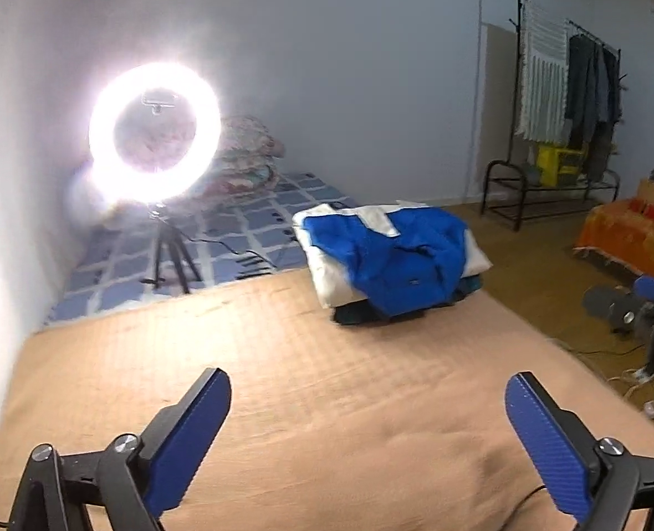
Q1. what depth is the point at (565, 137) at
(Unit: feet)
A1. around 6.1 feet

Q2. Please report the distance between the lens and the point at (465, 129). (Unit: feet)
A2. around 6.7 feet

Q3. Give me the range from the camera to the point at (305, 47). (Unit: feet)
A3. around 4.8 feet

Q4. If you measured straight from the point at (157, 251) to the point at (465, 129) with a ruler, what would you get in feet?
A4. around 6.8 feet

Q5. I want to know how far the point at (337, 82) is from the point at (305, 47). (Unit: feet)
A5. around 0.9 feet

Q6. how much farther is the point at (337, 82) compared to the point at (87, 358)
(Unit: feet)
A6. around 3.7 feet

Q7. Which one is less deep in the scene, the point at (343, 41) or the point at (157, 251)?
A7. the point at (157, 251)

